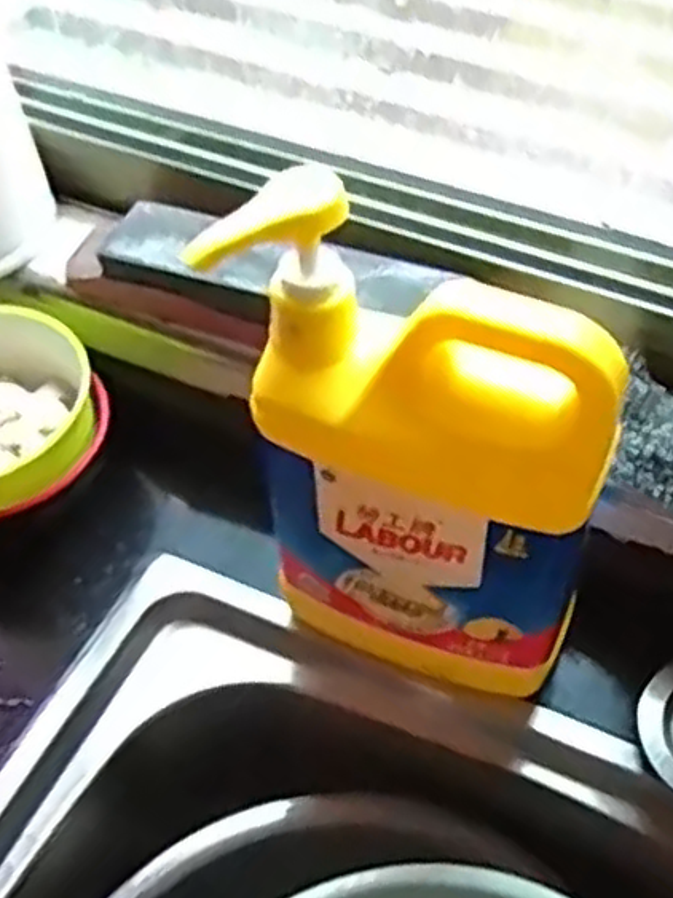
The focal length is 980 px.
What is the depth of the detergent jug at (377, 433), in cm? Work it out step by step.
Opposite edges: (330, 170), (334, 641)
Real span ~ 20.5 cm
Span in pixels = sqrt((334 - 330)**2 + (641 - 170)**2) = 471 px
Distance = focal length * real span / span in pixels = 980 * 20.5 / 471 = 42.7 cm
